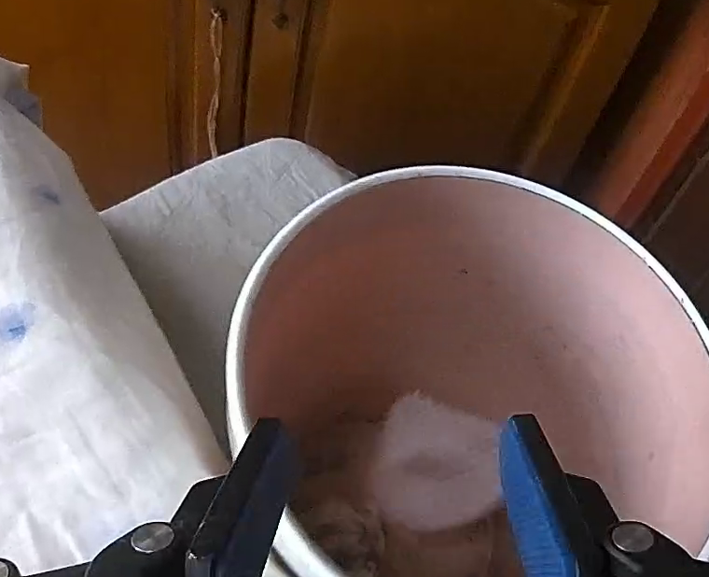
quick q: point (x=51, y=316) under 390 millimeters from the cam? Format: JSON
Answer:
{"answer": true}
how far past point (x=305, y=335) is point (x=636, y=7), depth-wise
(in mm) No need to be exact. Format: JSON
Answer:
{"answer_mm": 282}
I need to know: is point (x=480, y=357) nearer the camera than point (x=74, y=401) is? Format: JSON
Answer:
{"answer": false}
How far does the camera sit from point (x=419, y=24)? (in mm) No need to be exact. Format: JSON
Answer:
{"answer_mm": 601}
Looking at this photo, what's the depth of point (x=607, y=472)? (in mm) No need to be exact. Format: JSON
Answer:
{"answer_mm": 269}
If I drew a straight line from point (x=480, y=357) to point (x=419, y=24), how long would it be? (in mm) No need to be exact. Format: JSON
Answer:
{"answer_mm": 429}
